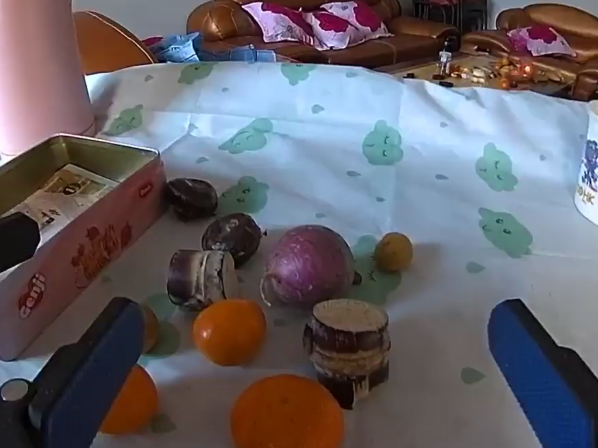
<question>To make the tall pink kettle as far from the camera as the red onion, which way would the tall pink kettle need to move, away from the camera or toward the camera?</question>
<answer>Toward the camera</answer>
<question>Suppose the lens is sharp at the distance of the red onion. Is the tall pink kettle blurry from being in front of the focus or behind the focus?</question>
<answer>Behind the focus</answer>
<question>Which direction, right or left as seen by the camera, moves the tall pink kettle horizontally farther from the red onion?</question>
<answer>Left</answer>
<question>If image x increased to the left instead, would the x of the tall pink kettle minus the x of the red onion be positive or negative?</question>
<answer>Positive</answer>
